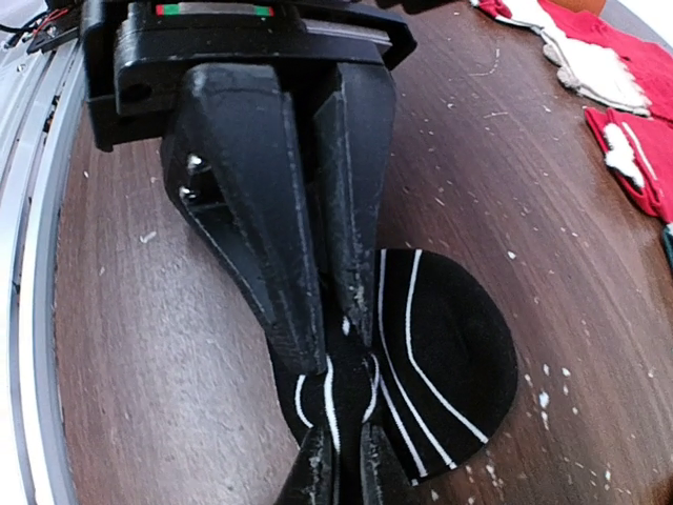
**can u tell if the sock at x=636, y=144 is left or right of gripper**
Right

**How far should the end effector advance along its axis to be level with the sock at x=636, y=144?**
10.9cm

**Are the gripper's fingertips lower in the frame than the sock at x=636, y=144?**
Yes

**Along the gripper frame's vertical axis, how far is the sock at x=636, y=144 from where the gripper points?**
Up: 8.2cm

